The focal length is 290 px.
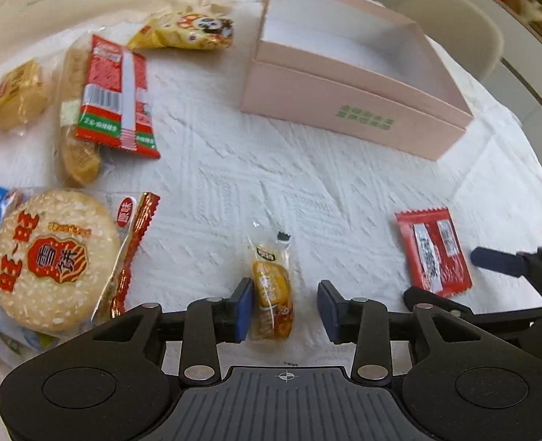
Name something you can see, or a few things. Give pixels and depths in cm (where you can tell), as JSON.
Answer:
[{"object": "panda packet", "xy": [190, 31], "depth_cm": 23.9}, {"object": "small clear-wrapped yellow snack", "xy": [272, 291]}, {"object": "red-green packet", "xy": [117, 98]}, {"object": "round rice cracker pack", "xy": [54, 259]}]

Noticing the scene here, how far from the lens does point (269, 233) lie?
0.673 feet

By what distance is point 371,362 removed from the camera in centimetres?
6.4

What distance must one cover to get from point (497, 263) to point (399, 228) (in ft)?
0.334

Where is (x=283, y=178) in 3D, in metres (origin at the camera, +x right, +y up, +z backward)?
(0.010, 0.033, -0.229)

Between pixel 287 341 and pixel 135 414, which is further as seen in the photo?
pixel 287 341

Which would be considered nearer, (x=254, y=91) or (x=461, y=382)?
(x=461, y=382)

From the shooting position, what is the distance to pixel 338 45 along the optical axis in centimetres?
32.9

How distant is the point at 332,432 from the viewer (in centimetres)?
4.3

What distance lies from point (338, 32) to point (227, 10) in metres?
0.155

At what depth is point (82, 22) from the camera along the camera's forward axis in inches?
9.88

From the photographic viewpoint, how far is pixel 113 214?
179 mm

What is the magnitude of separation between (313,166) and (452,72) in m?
0.408

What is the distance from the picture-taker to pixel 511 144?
370mm

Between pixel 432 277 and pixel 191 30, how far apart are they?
314 mm

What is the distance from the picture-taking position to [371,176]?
0.250 m

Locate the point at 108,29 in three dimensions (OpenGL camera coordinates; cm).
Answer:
(-20.7, 23.5, -26.8)

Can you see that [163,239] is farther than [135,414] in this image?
Yes
